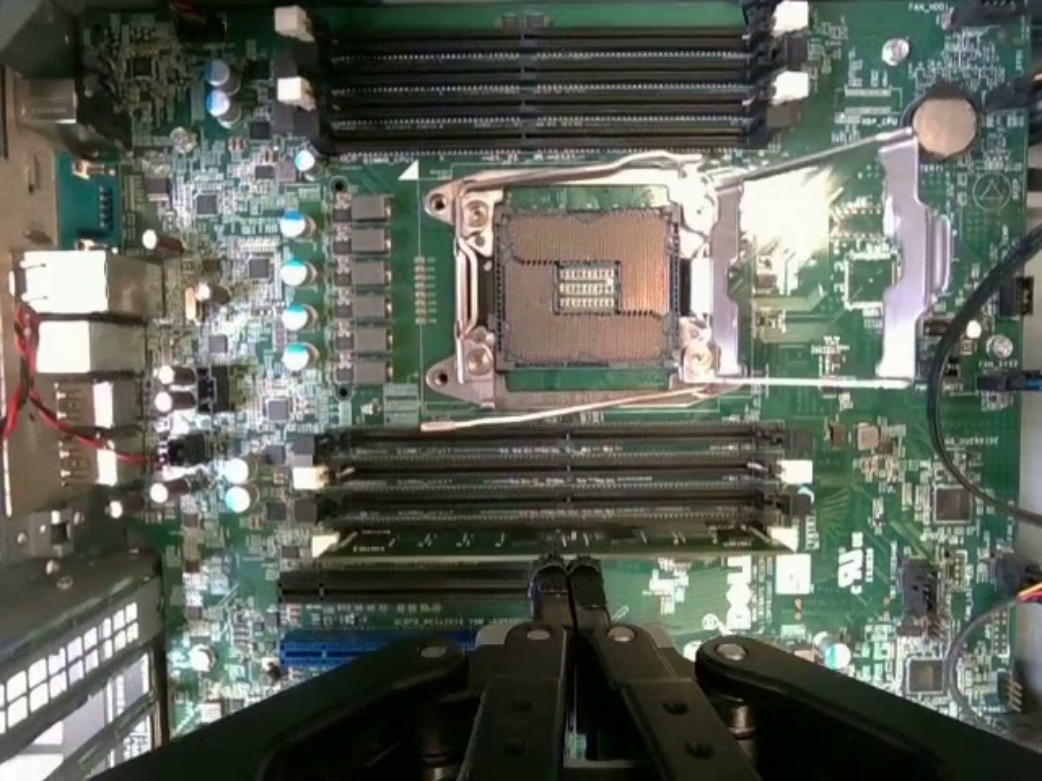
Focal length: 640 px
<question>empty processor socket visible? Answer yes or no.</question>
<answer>Yes</answer>
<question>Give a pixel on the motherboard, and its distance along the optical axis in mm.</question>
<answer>[845, 637], 213 mm</answer>
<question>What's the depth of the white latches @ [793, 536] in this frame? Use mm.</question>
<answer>193</answer>
